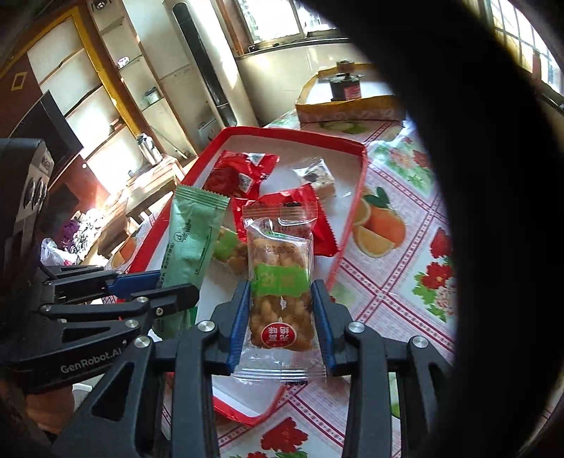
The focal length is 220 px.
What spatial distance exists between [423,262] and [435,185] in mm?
117

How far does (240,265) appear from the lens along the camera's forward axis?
19.3 centimetres

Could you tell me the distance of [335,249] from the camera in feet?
0.583

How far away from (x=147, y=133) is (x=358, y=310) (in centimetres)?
202.7

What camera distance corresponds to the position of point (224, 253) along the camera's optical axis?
19.8 cm

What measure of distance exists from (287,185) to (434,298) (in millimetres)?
192

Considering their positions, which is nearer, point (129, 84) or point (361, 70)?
point (361, 70)

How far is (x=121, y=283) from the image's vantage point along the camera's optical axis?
124mm

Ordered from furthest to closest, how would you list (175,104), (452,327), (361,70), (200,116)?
(200,116)
(175,104)
(361,70)
(452,327)

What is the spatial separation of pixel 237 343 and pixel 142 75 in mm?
2086

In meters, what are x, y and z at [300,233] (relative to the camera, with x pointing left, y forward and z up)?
(-0.012, 0.129, 0.000)

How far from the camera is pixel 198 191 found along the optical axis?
150 mm

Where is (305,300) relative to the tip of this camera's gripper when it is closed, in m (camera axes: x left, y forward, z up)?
(-0.012, -0.023, 0.002)

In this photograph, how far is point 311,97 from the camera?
1.258 feet

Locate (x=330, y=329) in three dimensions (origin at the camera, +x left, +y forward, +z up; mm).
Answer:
(-20, 77, -38)

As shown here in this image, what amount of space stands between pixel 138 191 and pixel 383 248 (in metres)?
1.369

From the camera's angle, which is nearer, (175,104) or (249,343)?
(249,343)

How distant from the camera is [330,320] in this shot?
0.269 feet

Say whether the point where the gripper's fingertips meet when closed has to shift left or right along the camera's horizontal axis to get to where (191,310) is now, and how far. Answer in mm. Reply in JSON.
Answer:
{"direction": "left", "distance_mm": 67}

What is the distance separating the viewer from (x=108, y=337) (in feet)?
0.193

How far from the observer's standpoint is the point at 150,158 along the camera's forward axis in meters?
1.515

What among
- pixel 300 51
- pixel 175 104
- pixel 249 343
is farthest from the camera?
pixel 175 104

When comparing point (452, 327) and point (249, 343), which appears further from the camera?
point (452, 327)

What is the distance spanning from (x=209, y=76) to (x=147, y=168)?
94.7 cm

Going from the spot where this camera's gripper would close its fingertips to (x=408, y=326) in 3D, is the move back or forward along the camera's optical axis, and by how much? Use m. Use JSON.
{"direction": "forward", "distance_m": 0.026}

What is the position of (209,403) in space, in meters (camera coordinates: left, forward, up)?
(0.021, 0.047, -0.051)

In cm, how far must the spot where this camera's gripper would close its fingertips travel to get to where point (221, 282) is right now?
9.4
